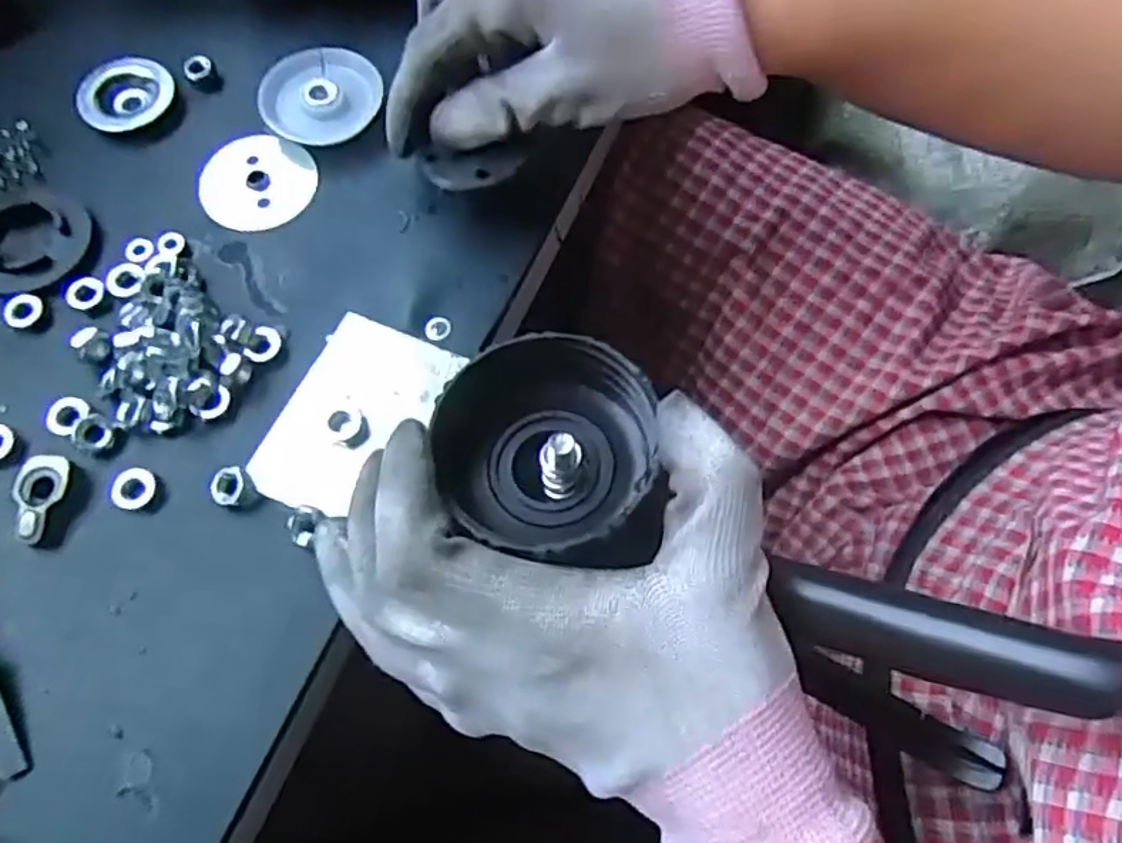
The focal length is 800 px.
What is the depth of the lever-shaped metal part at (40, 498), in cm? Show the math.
Edge pixels: (62, 456), (18, 539)
Physical size ≈ 3.1 cm
Apparent size = sqrt((62 - 18)^2 + (539 - 456)^2) = 94 px
Depth = focal length * physical size / apparent size = 800 * 3.1 / 94 = 26.4 cm
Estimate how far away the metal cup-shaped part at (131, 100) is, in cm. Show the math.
Edge pixels: (75, 94), (175, 94)
Physical size ≈ 4.3 cm
Apparent size = 175 - 75 = 100 px
Depth = focal length * physical size / apparent size = 800 * 4.3 / 100 = 34.4 cm
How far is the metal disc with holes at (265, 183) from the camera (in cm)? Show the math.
Edge pixels: (197, 184), (318, 184)
Physical size ≈ 4.9 cm
Apparent size = 318 - 197 = 121 px
Depth = focal length * physical size / apparent size = 800 * 4.9 / 121 = 32.4 cm
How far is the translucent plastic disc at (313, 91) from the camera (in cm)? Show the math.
Edge pixels: (256, 97), (383, 97)
Physical size ≈ 5.3 cm
Apparent size = 383 - 256 = 127 px
Depth = focal length * physical size / apparent size = 800 * 5.3 / 127 = 33.4 cm
